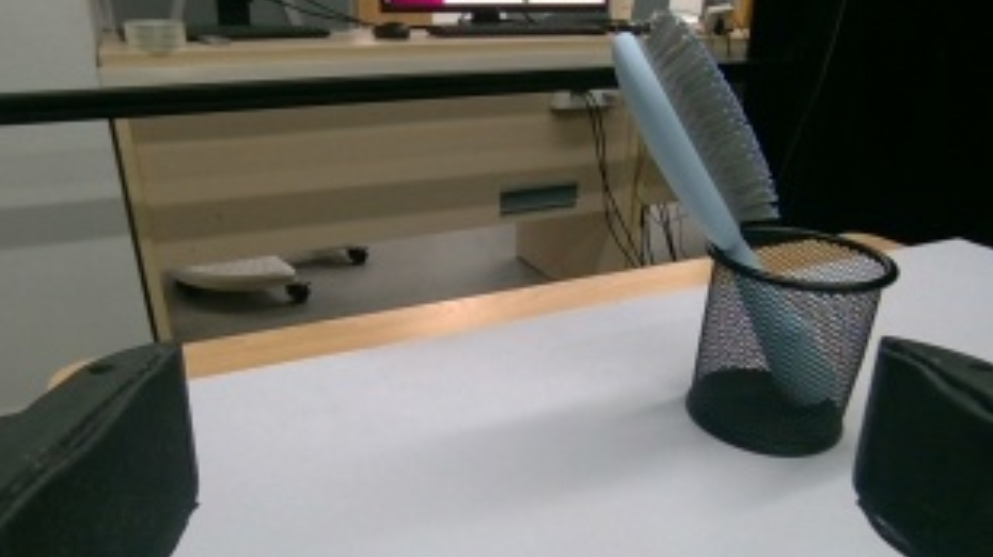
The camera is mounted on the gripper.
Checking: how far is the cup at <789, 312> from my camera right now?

32.9cm

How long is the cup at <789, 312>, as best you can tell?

12.7cm

